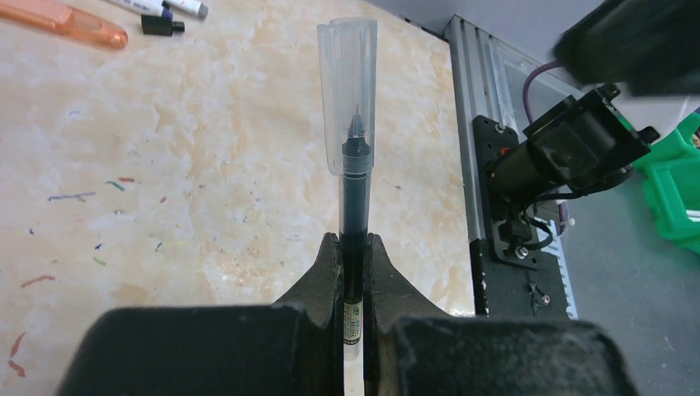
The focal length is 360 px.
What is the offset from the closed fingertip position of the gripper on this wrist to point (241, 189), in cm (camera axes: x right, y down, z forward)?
(-9.1, -2.6, 13.4)

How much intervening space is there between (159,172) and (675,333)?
61.0 centimetres

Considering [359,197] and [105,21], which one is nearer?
[359,197]

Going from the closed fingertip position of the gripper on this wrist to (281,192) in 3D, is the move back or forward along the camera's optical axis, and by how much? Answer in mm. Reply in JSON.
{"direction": "forward", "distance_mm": 149}

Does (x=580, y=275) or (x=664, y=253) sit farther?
(x=664, y=253)

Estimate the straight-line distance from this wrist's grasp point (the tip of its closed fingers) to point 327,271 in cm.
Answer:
4.7

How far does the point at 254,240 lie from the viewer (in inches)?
10.63

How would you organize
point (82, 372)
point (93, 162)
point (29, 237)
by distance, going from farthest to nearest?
point (93, 162)
point (29, 237)
point (82, 372)

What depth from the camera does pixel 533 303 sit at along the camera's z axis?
36.2cm

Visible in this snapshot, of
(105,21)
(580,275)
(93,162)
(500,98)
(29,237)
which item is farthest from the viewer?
(500,98)

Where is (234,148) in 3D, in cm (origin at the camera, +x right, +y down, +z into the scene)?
(-10.1, -4.1, 29.6)

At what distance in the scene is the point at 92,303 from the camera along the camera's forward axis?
0.689 feet

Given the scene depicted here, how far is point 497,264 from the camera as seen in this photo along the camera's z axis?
0.368 metres

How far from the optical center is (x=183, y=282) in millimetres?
236

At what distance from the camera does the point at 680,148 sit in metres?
0.536

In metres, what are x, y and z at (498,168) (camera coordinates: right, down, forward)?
(0.160, -0.033, 0.400)

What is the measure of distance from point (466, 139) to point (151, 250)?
0.359m

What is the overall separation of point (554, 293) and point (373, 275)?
0.360 metres

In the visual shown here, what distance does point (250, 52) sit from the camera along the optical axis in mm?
351

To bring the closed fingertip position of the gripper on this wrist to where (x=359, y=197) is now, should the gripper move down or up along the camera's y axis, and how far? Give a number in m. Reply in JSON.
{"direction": "up", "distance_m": 0.019}

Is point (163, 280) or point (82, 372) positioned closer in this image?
point (82, 372)

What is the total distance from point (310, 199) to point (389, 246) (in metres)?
0.082

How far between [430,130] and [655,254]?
39.5 cm

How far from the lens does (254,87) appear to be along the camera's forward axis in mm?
334

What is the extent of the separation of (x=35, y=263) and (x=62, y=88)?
0.131m

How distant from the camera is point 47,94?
0.820ft

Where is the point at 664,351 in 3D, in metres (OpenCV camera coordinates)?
(0.367, 0.183, 0.420)
